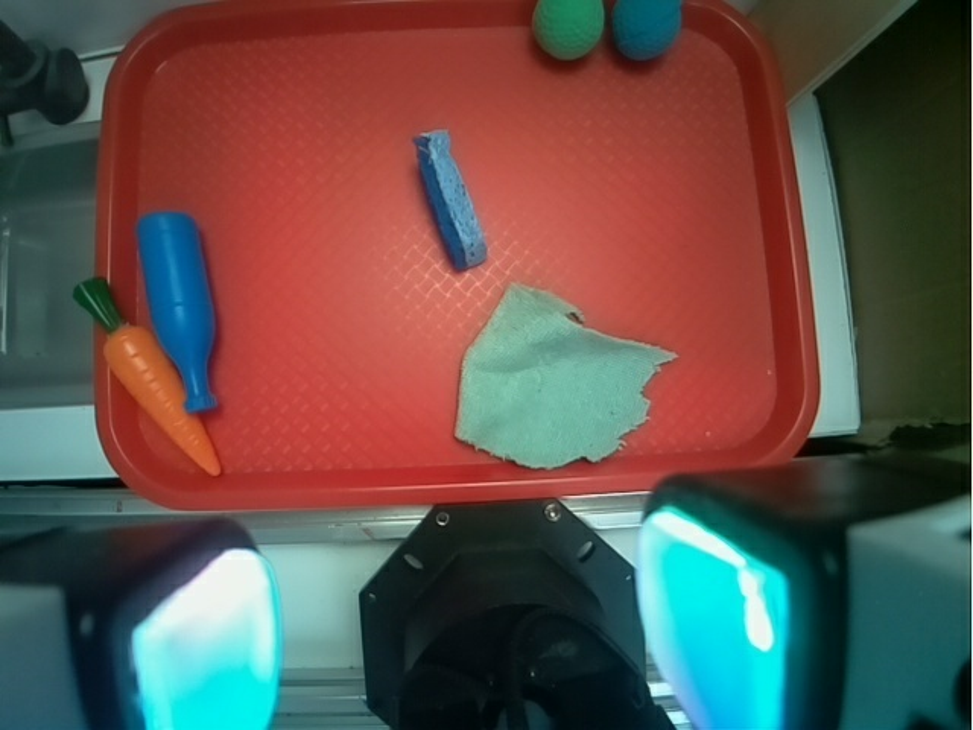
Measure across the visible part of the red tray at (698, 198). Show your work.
Actual size ≈ 40.7 cm
Edges: (96, 255), (806, 255)
Size in pixels = 806 - 96 = 710 px
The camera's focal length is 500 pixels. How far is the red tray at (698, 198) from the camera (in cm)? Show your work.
Distance from the camera = focal length × actual size / size in pixels = 500 × 40.7 / 710 = 28.7 cm
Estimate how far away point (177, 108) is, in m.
0.287
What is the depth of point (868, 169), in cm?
27.5
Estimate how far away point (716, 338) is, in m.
0.289
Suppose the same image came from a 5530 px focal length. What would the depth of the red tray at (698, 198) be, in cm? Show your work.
Distance from the camera = focal length × actual size / size in pixels = 5530 × 40.7 / 710 = 317.0 cm
